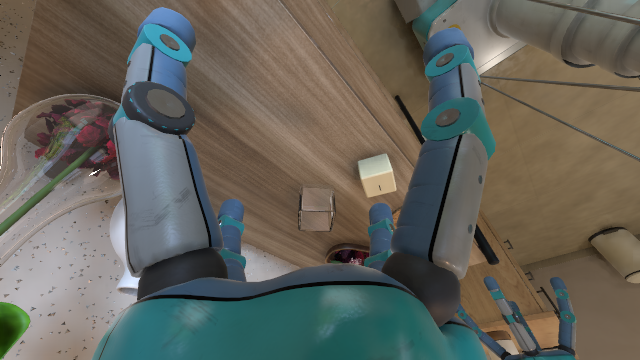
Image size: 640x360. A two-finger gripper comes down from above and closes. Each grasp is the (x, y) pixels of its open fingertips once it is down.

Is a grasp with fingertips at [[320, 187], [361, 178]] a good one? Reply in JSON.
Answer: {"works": false, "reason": "finger_hits_object"}

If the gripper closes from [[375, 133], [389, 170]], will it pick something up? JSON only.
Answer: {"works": false, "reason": "finger_hits_object"}

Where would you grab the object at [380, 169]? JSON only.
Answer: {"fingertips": [[353, 177], [397, 165]]}

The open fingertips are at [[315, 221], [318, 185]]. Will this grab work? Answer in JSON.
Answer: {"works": true}

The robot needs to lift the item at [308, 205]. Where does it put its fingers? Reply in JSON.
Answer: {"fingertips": [[292, 204], [340, 205]]}

